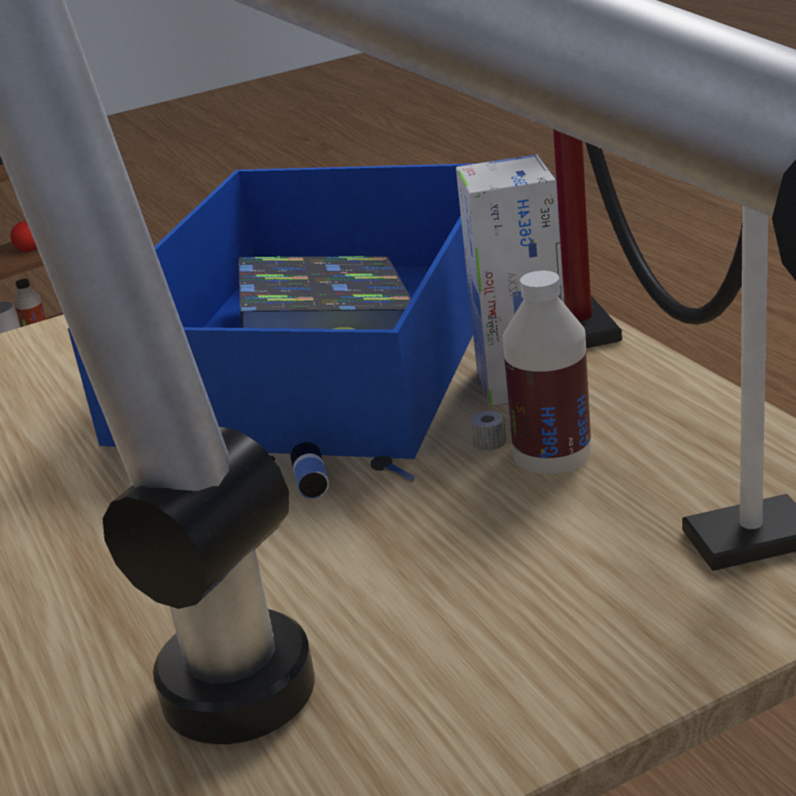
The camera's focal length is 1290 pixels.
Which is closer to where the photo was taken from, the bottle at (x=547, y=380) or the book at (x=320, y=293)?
The bottle.
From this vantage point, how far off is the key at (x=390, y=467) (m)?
About 1.080 m.
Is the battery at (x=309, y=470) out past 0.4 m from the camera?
Yes.
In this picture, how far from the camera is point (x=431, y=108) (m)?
About 5.080 m.
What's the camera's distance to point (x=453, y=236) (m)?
About 1.202 m.
